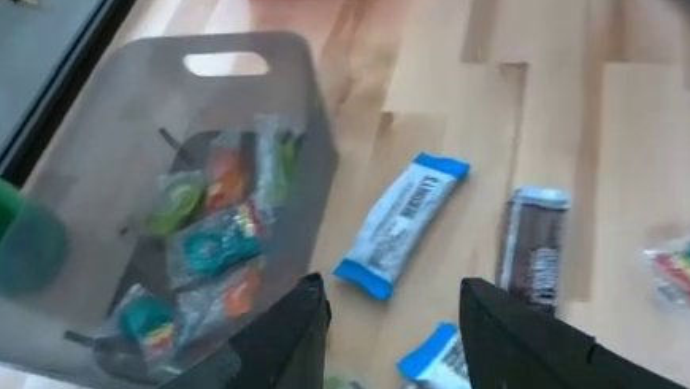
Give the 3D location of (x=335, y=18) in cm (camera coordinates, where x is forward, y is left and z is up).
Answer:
(40.1, 0.7, 13.6)

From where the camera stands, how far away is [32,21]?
88.75 inches

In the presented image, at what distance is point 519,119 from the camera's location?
309 millimetres

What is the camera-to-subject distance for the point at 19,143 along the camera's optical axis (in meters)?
0.396

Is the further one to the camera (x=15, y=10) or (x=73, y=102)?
(x=15, y=10)

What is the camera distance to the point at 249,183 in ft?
1.031

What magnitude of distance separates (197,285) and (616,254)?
0.224 metres

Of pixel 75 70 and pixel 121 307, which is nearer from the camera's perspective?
pixel 121 307

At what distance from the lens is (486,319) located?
0.088m

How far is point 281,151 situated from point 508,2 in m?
0.192

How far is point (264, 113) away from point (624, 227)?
0.222 m

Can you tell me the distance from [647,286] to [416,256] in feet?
0.370

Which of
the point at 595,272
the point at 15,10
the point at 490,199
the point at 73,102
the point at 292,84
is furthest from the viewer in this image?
the point at 15,10

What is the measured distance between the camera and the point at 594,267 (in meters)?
0.253

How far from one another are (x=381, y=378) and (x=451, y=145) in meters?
0.143

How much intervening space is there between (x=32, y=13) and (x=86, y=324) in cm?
250.3

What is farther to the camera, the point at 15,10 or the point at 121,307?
the point at 15,10

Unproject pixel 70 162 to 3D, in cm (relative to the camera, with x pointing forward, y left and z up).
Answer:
(30.1, 16.1, 1.8)

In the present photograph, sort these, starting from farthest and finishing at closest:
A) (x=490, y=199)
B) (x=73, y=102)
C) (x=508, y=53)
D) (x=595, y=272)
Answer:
1. (x=73, y=102)
2. (x=508, y=53)
3. (x=490, y=199)
4. (x=595, y=272)

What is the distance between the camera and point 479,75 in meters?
0.335

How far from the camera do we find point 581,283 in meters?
0.250

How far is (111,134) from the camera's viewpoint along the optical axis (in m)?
0.335

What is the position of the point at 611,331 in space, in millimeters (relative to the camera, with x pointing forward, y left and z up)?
(235, -124, -64)
